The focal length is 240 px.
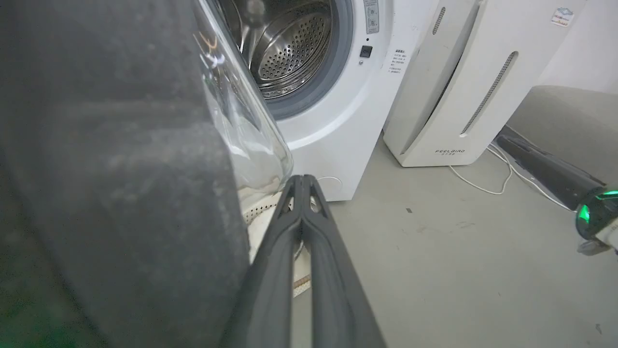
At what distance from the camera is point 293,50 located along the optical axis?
31.18 inches

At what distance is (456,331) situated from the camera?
1.808 ft

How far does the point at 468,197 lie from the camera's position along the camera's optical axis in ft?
3.05

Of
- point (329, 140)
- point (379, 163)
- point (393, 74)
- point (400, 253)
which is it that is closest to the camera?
point (393, 74)

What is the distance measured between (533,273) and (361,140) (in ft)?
2.30

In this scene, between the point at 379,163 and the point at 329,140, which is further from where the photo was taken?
the point at 379,163

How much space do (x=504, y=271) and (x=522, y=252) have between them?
13.9 cm

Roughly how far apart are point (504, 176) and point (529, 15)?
0.72 m

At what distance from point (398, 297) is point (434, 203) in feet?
1.40

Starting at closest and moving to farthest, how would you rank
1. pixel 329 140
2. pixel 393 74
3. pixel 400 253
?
pixel 393 74, pixel 329 140, pixel 400 253

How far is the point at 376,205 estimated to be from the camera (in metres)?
0.83

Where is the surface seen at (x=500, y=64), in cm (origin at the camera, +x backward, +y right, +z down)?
(-70.4, 60.5, -32.5)

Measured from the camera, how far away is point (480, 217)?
2.802 feet

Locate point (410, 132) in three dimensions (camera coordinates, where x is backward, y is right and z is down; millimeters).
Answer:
(-937, 414, -142)

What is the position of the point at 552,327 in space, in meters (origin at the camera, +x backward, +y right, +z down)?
(-0.578, 0.664, 0.430)

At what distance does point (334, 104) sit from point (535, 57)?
27.93 inches

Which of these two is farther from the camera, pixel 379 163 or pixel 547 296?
pixel 379 163

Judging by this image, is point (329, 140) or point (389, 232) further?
point (389, 232)

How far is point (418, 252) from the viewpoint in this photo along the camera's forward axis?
71.0 centimetres

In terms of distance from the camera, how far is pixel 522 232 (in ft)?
2.70

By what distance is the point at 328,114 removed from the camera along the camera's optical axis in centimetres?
56.4

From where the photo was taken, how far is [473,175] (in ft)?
3.42

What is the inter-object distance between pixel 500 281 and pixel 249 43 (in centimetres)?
106.7
